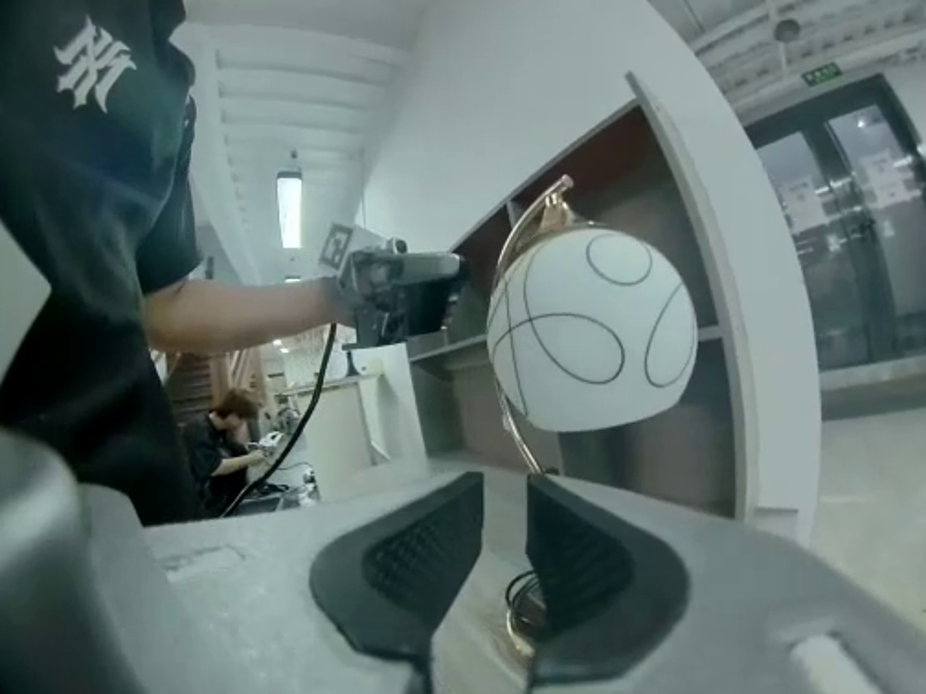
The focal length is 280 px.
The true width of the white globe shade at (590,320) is 10.9 cm.
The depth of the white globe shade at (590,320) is 12.2 cm.
